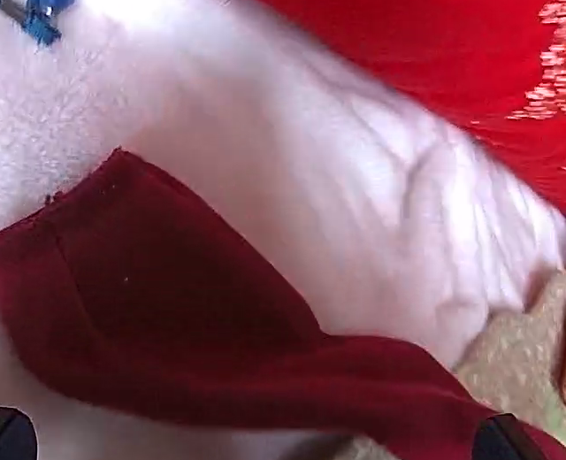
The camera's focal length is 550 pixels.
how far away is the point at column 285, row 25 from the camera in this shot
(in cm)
24.0 cm
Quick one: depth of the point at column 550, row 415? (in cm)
37.9 cm
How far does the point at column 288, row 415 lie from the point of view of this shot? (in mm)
155 mm
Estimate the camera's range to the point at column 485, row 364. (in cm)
30.3 cm
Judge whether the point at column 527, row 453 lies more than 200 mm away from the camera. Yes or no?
No
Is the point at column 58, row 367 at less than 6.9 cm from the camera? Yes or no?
No
